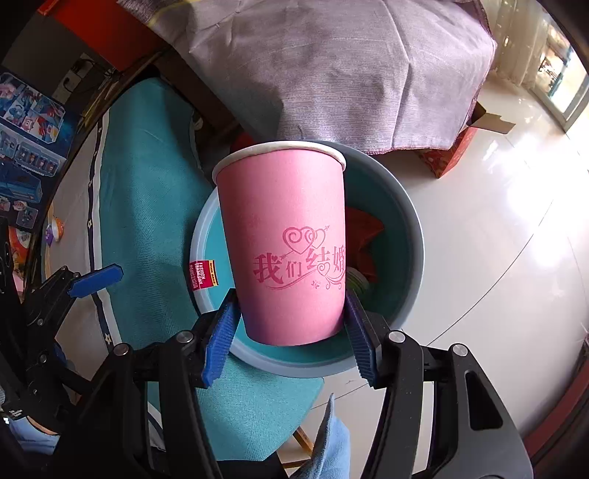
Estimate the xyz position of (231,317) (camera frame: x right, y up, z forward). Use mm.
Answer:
(-28, -37, 98)

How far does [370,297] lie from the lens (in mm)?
279

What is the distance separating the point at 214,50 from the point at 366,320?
0.441 m

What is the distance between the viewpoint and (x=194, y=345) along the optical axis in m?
0.072

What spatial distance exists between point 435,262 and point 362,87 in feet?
1.705

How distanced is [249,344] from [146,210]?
18.3 centimetres

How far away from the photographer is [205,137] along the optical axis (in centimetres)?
61.2

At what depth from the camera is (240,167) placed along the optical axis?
0.088m

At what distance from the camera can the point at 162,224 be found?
0.750 ft

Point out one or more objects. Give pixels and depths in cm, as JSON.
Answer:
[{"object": "teal trash bin", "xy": [412, 236], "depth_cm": 17.6}, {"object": "pink paper cup", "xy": [284, 236], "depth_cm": 8.7}]

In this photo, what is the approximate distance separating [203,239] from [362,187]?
0.185 meters

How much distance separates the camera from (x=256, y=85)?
0.232m

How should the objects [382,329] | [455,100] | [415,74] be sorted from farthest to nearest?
1. [455,100]
2. [415,74]
3. [382,329]

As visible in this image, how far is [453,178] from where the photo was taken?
22.01 inches

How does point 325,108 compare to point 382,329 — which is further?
point 325,108

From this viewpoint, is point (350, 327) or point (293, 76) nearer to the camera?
point (350, 327)

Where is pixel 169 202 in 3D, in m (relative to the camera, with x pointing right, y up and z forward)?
(-0.155, 0.044, 0.256)

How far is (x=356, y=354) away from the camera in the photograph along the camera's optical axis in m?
0.085
